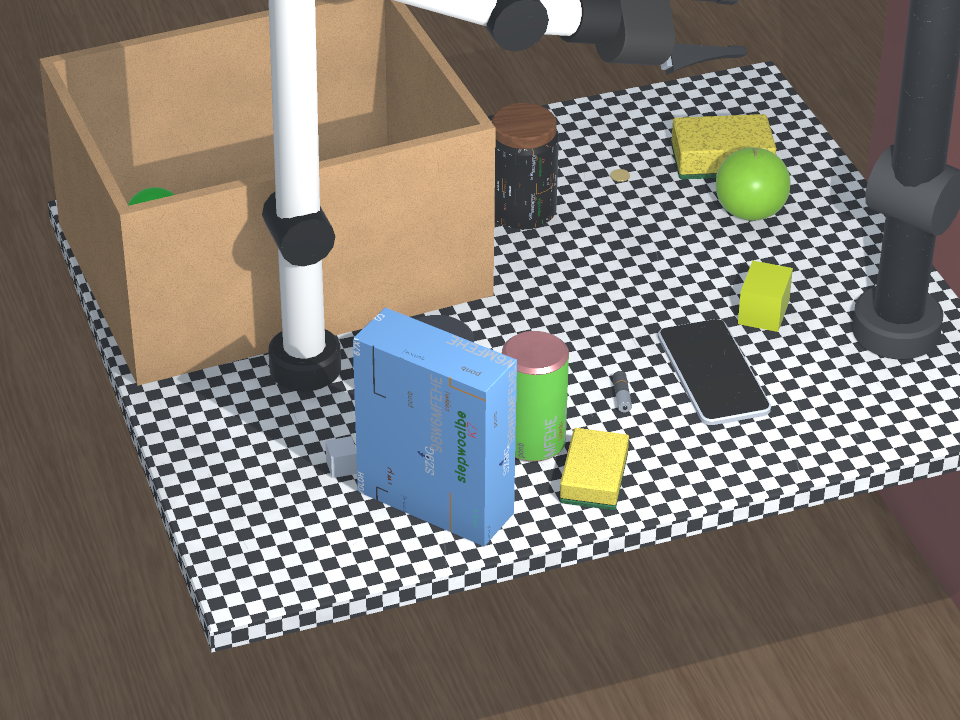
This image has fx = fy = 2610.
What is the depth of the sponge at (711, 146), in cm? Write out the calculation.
Physical size ≈ 11.6 cm
Opposite edges: (672, 148), (774, 144)
Size in pixels = √((774 − 672)² + (148 − 144)²) = 102 px
Distance from the camera = focal length × physical size ÷ size in pixels = 2610 × 11.6 ÷ 102 = 296.8 cm
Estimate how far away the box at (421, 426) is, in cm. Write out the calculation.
Physical size ≈ 15.9 cm
Opposite edges: (356, 425), (515, 428)
Size in pixels = √((515 − 356)² + (428 − 425)²) = 159 px
Distance from the camera = focal length × physical size ÷ size in pixels = 2610 × 15.9 ÷ 159 = 261.0 cm
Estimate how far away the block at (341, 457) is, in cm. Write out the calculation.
Physical size ≈ 3.7 cm
Opposite edges: (338, 438), (344, 475)
Size in pixels = √((344 − 338)² + (475 − 438)²) = 37 px
Distance from the camera = focal length × physical size ÷ size in pixels = 2610 × 3.7 ÷ 37 = 261.0 cm
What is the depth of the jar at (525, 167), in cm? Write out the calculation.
Physical size ≈ 14.0 cm
Opposite edges: (524, 103), (527, 229)
Size in pixels = √((527 − 524)² + (229 − 103)²) = 126 px
Distance from the camera = focal length × physical size ÷ size in pixels = 2610 × 14.0 ÷ 126 = 290.0 cm
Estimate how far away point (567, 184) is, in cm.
298.3
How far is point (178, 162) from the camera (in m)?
2.916
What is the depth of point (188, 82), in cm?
285.6
